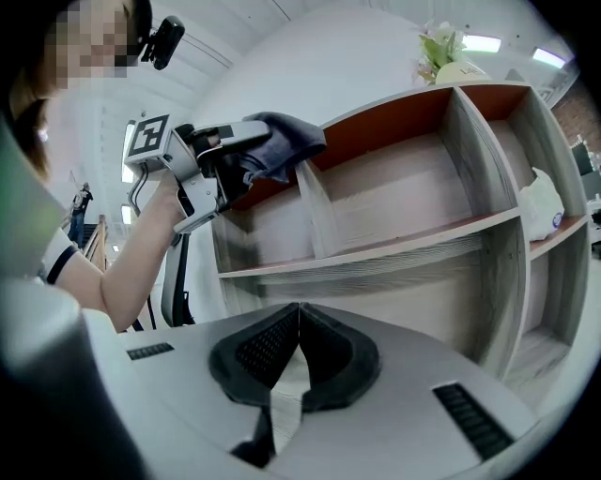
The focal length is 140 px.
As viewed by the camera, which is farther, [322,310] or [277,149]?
[277,149]

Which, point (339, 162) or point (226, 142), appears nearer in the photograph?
point (226, 142)

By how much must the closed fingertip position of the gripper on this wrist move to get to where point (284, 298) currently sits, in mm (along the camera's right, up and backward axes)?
(-47, -129, -285)

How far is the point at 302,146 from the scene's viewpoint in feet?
0.583

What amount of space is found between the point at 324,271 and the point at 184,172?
31.3cm

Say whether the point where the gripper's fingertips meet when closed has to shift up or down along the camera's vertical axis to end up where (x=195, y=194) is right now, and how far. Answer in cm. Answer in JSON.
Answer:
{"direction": "up", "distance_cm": 10.1}

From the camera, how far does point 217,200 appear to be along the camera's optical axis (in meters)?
0.155

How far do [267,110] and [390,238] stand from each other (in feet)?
2.059

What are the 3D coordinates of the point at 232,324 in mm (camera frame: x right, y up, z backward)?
(-41, -52, -71)

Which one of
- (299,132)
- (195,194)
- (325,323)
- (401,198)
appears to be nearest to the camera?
(325,323)

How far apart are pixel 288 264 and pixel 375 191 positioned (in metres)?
0.235

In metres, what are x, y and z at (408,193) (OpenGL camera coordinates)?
(0.219, 0.088, -0.249)

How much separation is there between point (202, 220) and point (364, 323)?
197 mm

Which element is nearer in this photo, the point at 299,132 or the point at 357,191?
the point at 299,132

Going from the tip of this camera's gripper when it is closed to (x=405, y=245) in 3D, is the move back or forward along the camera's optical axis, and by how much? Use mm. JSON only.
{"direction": "forward", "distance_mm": 45}

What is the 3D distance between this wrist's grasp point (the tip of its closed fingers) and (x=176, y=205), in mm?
180

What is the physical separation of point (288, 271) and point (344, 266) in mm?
135

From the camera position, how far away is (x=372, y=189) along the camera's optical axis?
28.2 cm

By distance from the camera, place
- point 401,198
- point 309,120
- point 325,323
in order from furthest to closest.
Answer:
point 309,120
point 401,198
point 325,323

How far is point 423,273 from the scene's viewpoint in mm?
228

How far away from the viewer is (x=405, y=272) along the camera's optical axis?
0.803 ft

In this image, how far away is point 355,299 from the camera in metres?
0.295

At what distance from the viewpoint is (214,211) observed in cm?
15.4

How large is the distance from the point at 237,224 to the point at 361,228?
1.238 ft

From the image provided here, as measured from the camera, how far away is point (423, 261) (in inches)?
8.90

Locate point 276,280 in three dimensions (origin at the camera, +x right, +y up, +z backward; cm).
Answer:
(-7.5, -13.0, -39.9)

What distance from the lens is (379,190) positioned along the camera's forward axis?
0.903 ft
